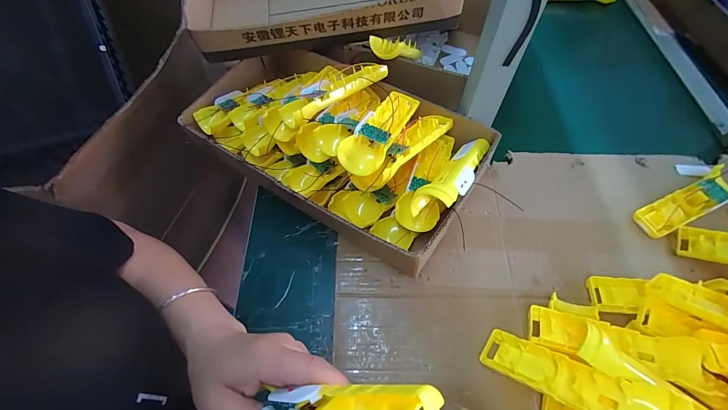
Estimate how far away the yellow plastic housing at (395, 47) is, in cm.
54.6
